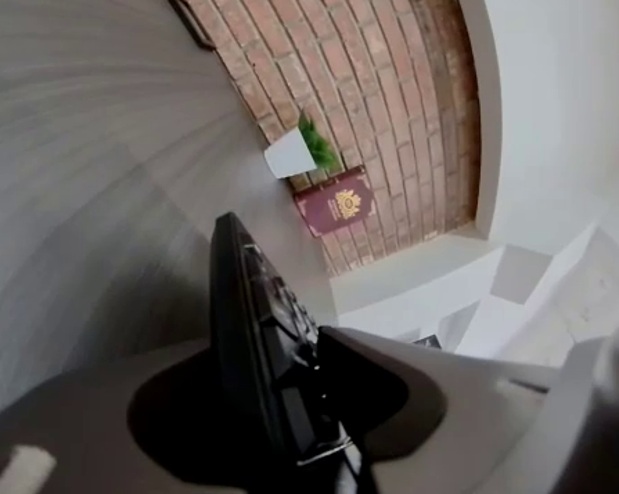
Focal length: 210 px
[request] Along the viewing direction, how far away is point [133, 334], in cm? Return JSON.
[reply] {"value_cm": 7.2}
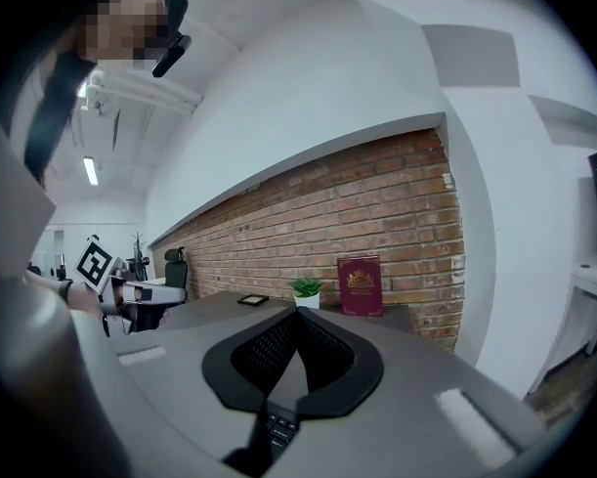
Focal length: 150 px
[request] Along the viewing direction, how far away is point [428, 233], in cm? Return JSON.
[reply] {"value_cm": 43.6}
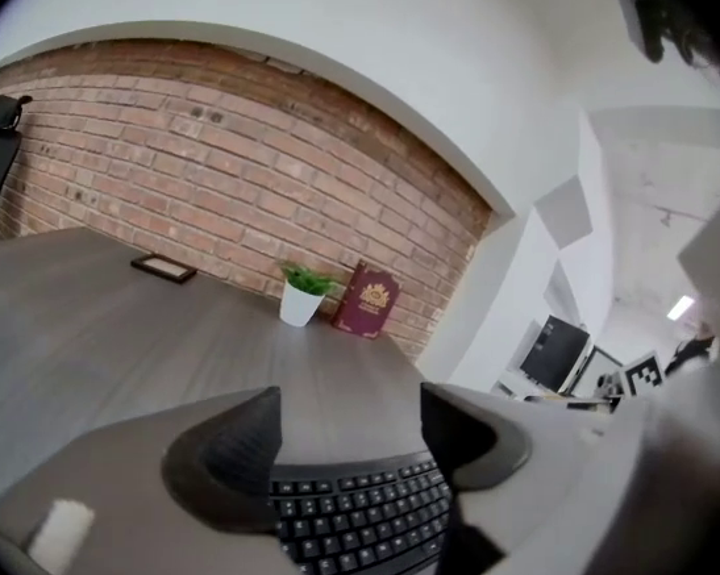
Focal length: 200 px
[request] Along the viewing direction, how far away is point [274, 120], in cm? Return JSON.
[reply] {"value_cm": 43.7}
